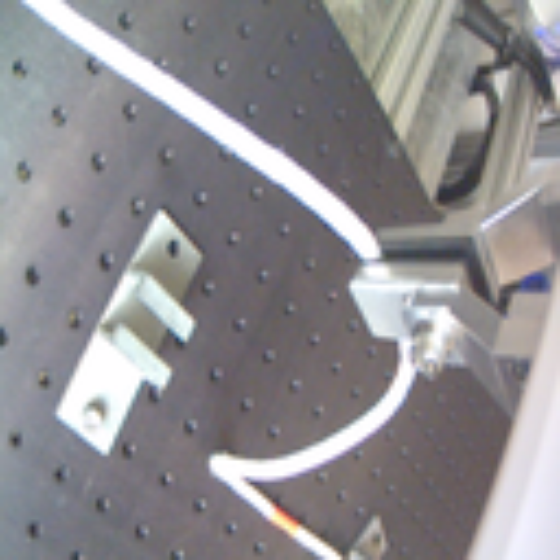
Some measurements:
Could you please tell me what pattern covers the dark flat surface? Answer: A regular grid of small holes
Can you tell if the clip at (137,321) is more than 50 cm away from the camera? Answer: no
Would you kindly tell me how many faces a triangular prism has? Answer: Five faces
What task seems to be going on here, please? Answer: Routing a cable through clips
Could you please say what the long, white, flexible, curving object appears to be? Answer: A white cable
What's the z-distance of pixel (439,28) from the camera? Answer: approximately 39.3 cm
